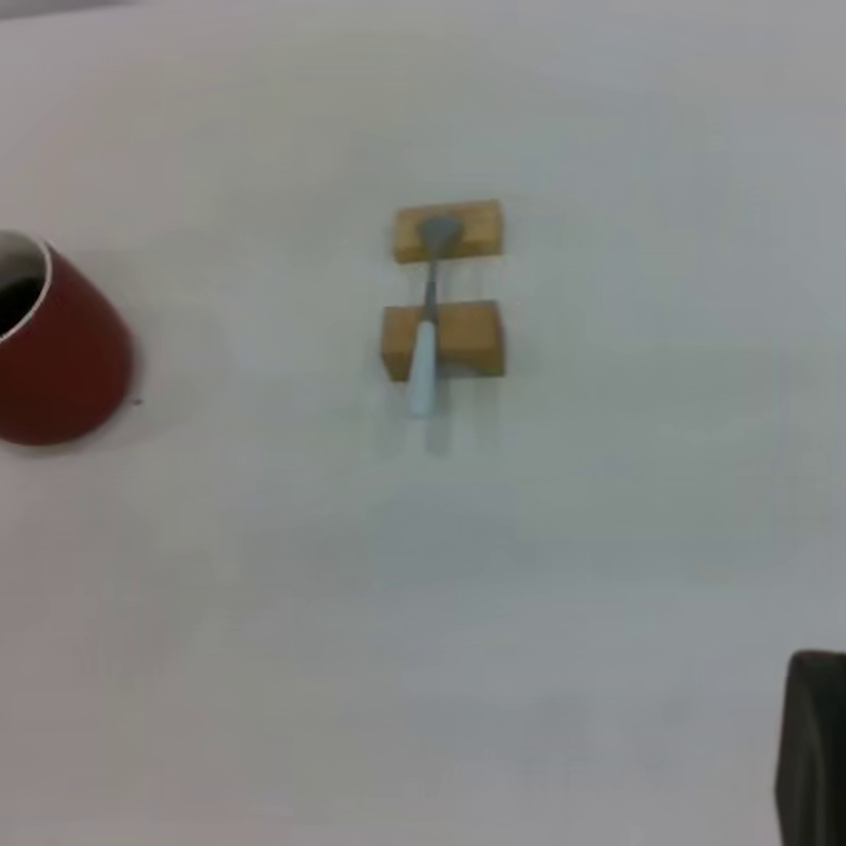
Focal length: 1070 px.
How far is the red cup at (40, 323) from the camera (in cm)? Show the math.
True span ≈ 10.6 cm
Opposite edges: (40, 240), (40, 445)
Span in the image = 445 - 240 = 205 px
Depth = focal length * true span / span in the image = 1070 * 10.6 / 205 = 55.3 cm
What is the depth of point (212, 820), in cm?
46.7
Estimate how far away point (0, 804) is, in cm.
48.3
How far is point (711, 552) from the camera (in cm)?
49.7
